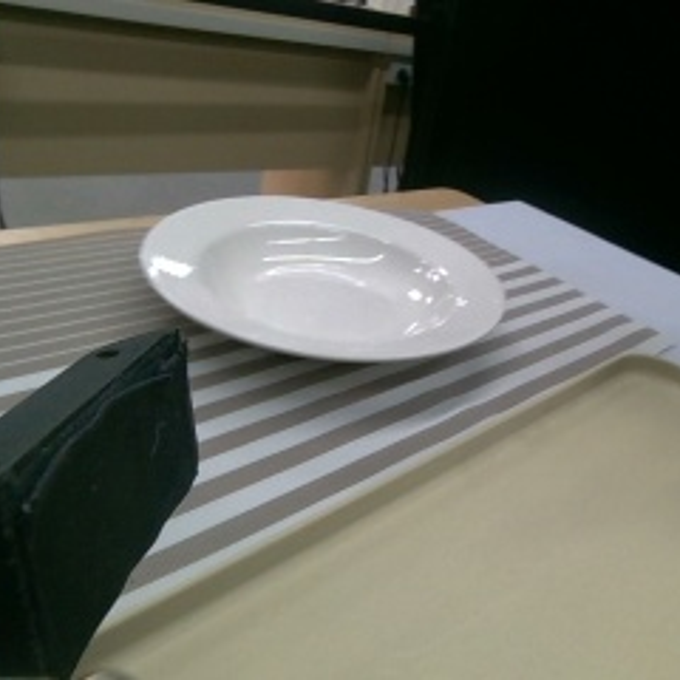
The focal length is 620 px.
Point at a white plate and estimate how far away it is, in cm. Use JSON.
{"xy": [327, 281], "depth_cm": 41.5}
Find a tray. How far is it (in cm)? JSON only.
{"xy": [613, 545], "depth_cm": 26.4}
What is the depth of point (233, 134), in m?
1.673
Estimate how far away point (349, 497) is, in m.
0.243
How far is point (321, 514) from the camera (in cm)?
23.2
